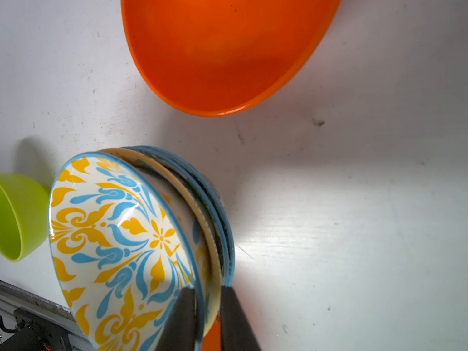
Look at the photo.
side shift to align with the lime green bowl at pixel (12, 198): 8.8 inches to the left
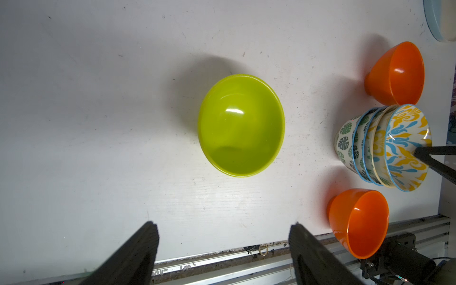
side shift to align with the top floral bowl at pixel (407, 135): 12.0 inches to the right
